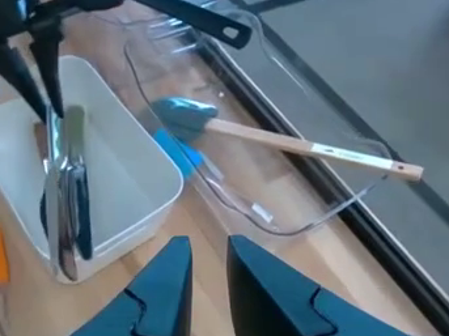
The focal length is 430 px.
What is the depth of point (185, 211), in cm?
45.0
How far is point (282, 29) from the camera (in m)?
2.04
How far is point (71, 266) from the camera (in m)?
0.36
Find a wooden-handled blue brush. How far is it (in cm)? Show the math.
Pixel: (283, 137)
Edge pixels: (155, 112), (419, 178)
Size in the image = √((419 − 155)² + (178 − 112)²) = 272 px
True size ≈ 27.6 cm
Depth = focal length × true size ÷ size in the image = 430 × 27.6 ÷ 272 = 43.6 cm
